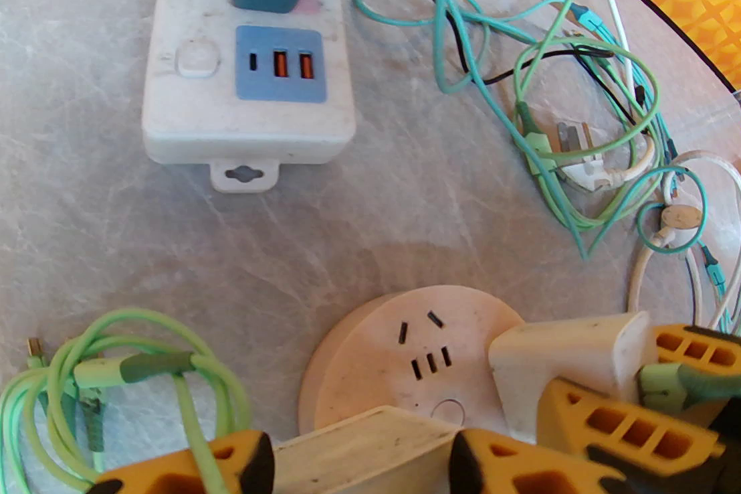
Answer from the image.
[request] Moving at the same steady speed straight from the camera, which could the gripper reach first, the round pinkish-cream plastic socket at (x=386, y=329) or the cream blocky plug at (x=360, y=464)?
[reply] The cream blocky plug
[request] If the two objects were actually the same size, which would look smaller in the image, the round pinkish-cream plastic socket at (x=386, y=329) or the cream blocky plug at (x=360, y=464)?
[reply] The round pinkish-cream plastic socket
